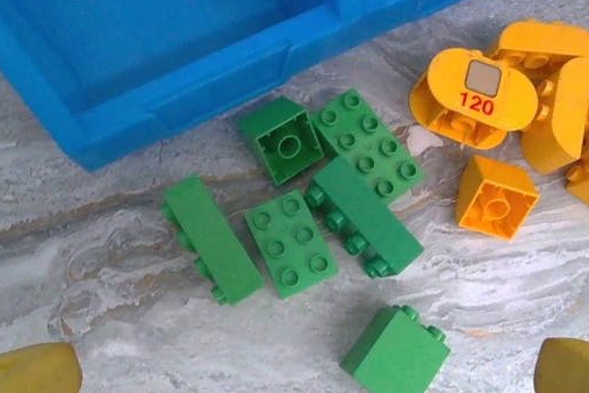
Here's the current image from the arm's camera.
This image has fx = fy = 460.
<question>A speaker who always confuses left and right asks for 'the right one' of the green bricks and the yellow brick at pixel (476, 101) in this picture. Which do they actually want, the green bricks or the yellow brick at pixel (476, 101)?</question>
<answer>the green bricks</answer>
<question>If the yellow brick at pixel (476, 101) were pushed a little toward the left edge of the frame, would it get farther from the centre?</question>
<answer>no</answer>
